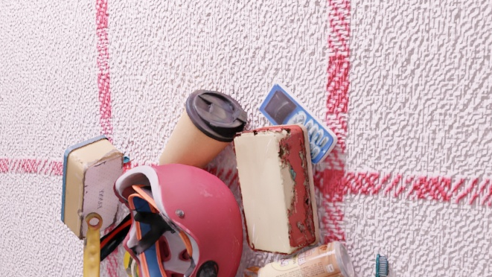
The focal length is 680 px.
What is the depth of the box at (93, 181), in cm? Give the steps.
Opposite edges: (99, 136), (102, 235)
Physical size across the line of sight ≈ 16.4 cm
Size in pixels = √((102 − 99)² + (235 − 136)²) = 99 px
Depth = focal length × physical size ÷ size in pixels = 680 × 16.4 ÷ 99 = 112.6 cm
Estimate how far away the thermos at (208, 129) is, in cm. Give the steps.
Opposite edges: (225, 94), (191, 166)
Physical size across the line of sight ≈ 11.6 cm
Size in pixels = √((225 − 191)² + (166 − 94)²) = 80 px
Depth = focal length × physical size ÷ size in pixels = 680 × 11.6 ÷ 80 = 98.6 cm
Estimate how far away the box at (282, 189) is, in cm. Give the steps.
Opposite edges: (268, 126), (286, 254)
Physical size across the line of sight ≈ 17.2 cm
Size in pixels = √((286 − 268)² + (254 − 126)²) = 129 px
Depth = focal length × physical size ÷ size in pixels = 680 × 17.2 ÷ 129 = 90.7 cm
